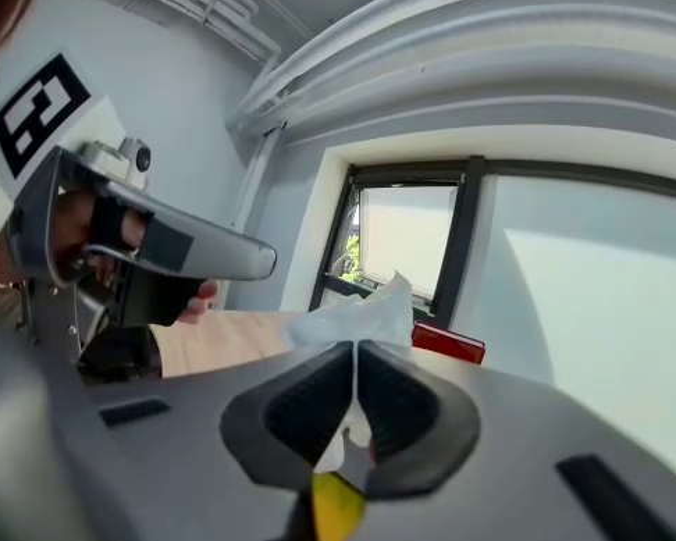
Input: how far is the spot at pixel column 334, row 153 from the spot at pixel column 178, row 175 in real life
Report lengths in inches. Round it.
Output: approximately 54 in
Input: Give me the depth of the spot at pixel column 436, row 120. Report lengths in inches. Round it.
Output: approximately 30 in
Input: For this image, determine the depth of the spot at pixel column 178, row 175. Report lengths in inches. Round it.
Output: approximately 58 in
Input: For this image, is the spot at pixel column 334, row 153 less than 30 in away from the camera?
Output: no
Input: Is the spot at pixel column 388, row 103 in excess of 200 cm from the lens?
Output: no
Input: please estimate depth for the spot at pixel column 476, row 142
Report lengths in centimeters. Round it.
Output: approximately 73 cm
